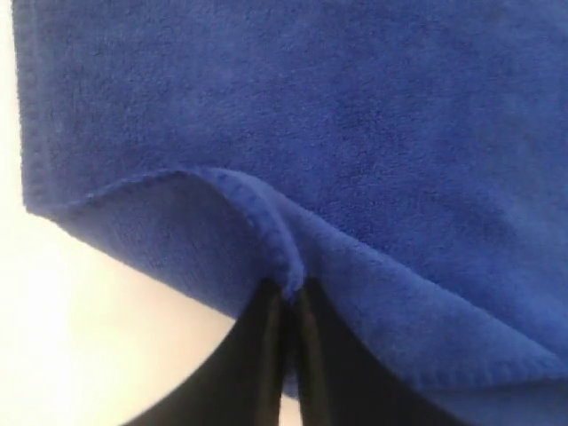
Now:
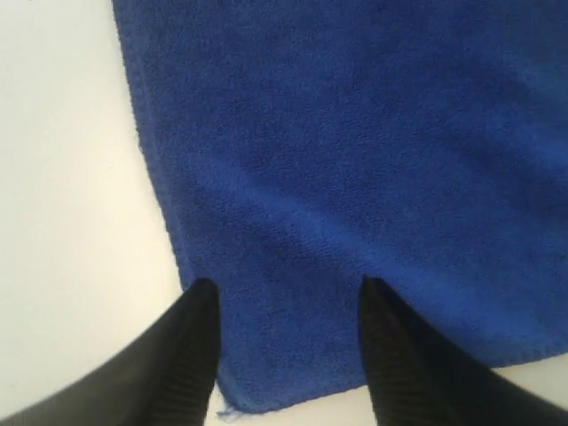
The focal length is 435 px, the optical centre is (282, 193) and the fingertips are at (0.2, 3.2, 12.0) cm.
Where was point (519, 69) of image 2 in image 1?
[505, 207]
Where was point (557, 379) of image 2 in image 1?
out of view
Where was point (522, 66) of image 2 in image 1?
[508, 203]
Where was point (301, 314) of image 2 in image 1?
out of view
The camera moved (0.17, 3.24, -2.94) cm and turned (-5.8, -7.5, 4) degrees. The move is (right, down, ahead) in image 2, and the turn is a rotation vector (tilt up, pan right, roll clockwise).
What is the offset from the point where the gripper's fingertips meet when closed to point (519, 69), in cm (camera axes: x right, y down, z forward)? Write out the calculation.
Match in image 1: (505, 207)
Lens distortion: small
Without the rotation = (505, 207) rotated by (5.8, 7.5, -4) degrees = (582, 143)
Parallax in y = 143 − 69 = 74 px
Pixels from centre = 143 − 193 = -50 px
Depth = (focal length × move down − pixels from centre × move ahead) ÷ parallax = (435 × 3.24 − (-50) × (-2.94)) ÷ 74 = (1409.4 − 147) ÷ 74 = 1262.4 ÷ 74 = 17.1 cm
Right of the camera ≈ 9.2 cm
Down from the camera ≈ -4.8 cm
From the fingertips = (right, down, depth) − fingertips = (9.2, -4.8, 17.1) − (0.2, 3.2, 12.0) = (9.0, -8.0, 5.1) cm
If I closed now, would that point be between the fingertips? no
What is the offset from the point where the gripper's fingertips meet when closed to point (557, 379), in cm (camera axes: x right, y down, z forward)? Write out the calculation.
Match in image 1: out of view, so can't triangulate
Depth ≈ 18.0 cm
Right of the camera = (x − centre x) × depth ÷ focal length = (557 − 282) × 18.0 ÷ 435 = 11.4 cm
Down from the camera = (y − centre y) × depth ÷ focal length = (379 − 193) × 18.0 ÷ 435 = 7.7 cm
From the fingertips = (right, down, depth) − fingertips = (11.4, 7.7, 18.0) − (0.2, 3.2, 12.0) = (11.2, 4.5, 6.0) cm
If I closed now, would that point be between the fingertips? no
